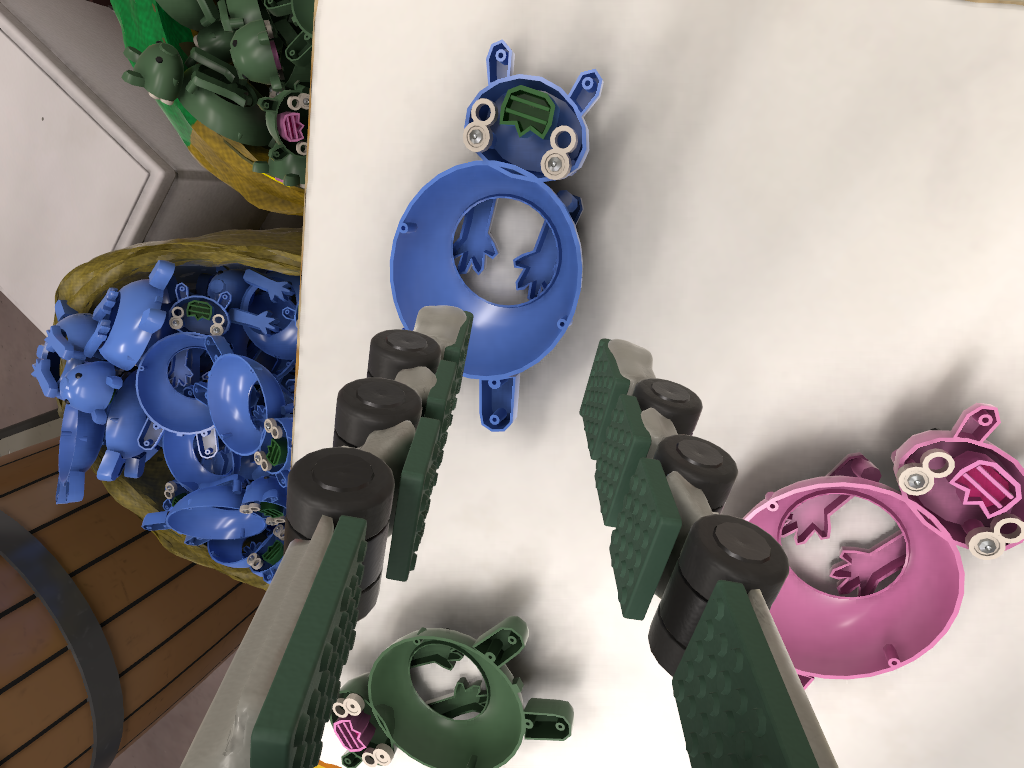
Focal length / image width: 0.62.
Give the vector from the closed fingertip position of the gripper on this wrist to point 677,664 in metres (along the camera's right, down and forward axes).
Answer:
(0.022, 0.040, -0.050)

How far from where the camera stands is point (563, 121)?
0.235 metres

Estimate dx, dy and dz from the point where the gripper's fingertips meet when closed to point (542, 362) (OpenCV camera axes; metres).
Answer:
(0.010, -0.013, 0.134)

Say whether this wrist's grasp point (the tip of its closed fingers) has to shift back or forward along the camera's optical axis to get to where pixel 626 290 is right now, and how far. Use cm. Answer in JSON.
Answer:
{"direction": "forward", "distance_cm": 11.4}

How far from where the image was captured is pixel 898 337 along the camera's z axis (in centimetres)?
23.7

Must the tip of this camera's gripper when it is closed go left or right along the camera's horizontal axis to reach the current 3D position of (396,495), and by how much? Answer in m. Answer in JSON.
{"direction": "left", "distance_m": 0.024}

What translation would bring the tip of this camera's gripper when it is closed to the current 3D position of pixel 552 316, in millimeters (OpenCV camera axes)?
(13, -31, 113)

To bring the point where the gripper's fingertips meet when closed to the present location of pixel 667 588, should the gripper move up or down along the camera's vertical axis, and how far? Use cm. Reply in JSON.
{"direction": "down", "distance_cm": 2.9}

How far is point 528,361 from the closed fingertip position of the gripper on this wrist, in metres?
0.107

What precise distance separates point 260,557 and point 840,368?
49.8 cm

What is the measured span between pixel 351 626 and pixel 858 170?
229 mm

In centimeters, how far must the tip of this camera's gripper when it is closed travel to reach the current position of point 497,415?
11.6

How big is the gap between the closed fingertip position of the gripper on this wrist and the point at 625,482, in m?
0.034

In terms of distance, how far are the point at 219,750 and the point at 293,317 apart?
1.658 feet

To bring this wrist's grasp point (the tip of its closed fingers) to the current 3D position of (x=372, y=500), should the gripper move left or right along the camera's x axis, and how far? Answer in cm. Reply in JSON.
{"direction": "left", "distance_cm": 2.3}

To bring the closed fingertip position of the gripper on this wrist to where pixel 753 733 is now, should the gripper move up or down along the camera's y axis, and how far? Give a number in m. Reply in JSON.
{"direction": "down", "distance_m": 0.036}

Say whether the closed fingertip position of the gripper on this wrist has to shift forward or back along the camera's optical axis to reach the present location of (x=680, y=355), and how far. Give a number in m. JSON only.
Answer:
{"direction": "forward", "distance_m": 0.114}

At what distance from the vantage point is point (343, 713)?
333mm

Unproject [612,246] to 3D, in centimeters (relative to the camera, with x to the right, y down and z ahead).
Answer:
(4.1, -5.6, 26.1)

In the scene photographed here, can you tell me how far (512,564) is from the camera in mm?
316
